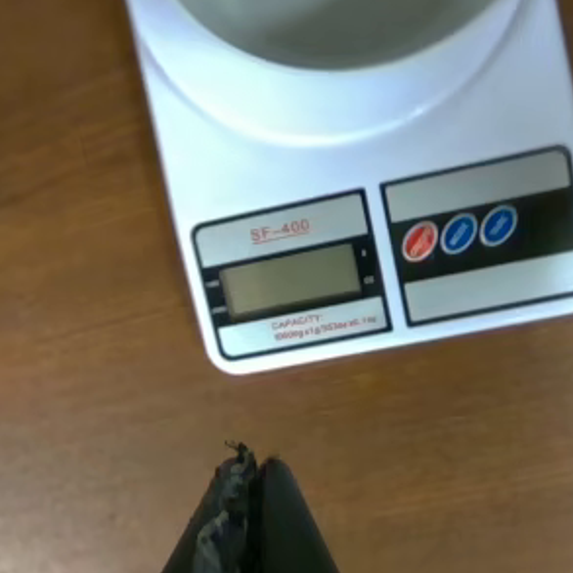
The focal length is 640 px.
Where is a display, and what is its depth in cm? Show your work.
Location: (311, 276)
Opposite edges: (224, 294), (356, 266)
Apparent span = sqrt((356 - 224)**2 + (294 - 266)**2) = 135 px
Physical span ~ 5.2 cm
Depth = focal length * physical span / apparent span = 640 * 5.2 / 135 = 24.7 cm
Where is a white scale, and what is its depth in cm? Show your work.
Location: (380, 182)
Opposite edges: (161, 148), (571, 85)
Apparent span = sqrt((571 - 161)**2 + (148 - 85)**2) = 415 px
Physical span ~ 15.1 cm
Depth = focal length * physical span / apparent span = 640 * 15.1 / 415 = 23.3 cm
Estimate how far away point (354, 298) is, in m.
0.24
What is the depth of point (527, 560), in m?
0.25
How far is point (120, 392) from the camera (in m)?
0.28
